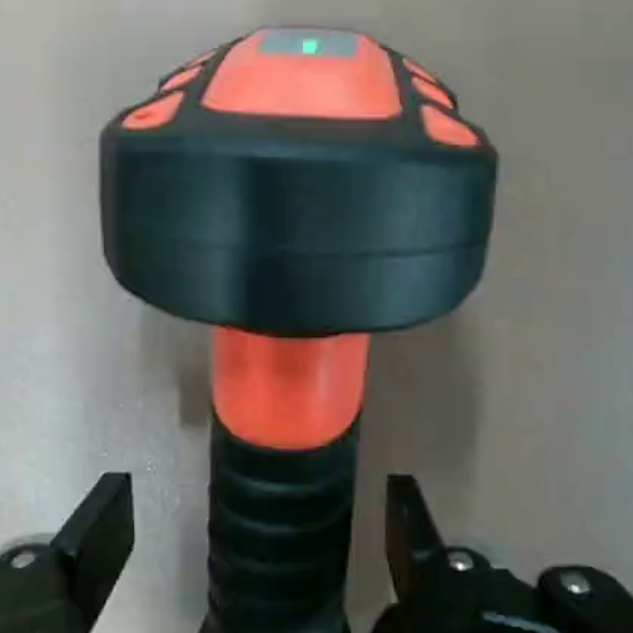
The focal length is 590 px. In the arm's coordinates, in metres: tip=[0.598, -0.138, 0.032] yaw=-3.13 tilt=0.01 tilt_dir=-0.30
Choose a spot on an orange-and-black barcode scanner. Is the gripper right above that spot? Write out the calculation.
Orange-and-black barcode scanner: pixel (300, 196)
Spot straight below the gripper: (262, 499)
Error right in the image: about 0.012 m
Error up in the image: about 0.075 m
Image right, in the arm's axes = (cos(yaw), sin(yaw)) = (cos(-3.13), sin(-3.13)) = (-1.000, -0.012)
Image up, in the arm's axes = (-sin(yaw), cos(yaw)) = (0.012, -1.000)
Move = error right * image right + error up * image up = 0.012 * (-1.000, -0.012) + 0.075 * (0.012, -1.000) = (-0.011, -0.075) m
New position = tip + move = (0.598, -0.138) + (-0.011, -0.075) = (0.587, -0.213) m
Length of the move = sqrt((-0.011)^2 + (-0.075)^2) = 0.076 m
Lined up (within 0.02 m)? 0.076 >= 0.02, so no
